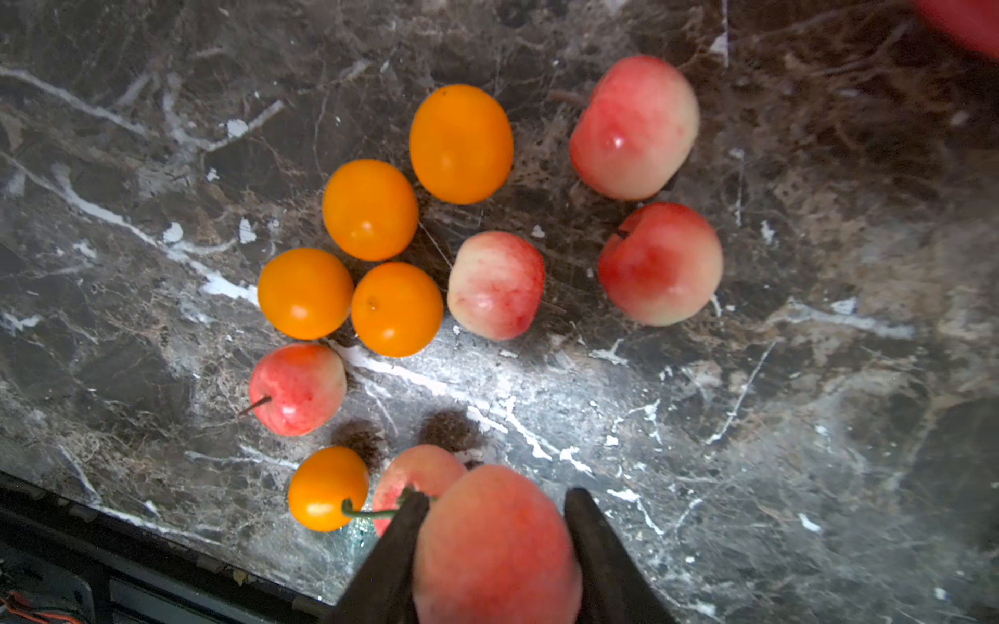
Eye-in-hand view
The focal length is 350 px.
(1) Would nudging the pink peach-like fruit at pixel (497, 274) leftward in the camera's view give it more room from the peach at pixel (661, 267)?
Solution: yes
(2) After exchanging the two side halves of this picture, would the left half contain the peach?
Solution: yes
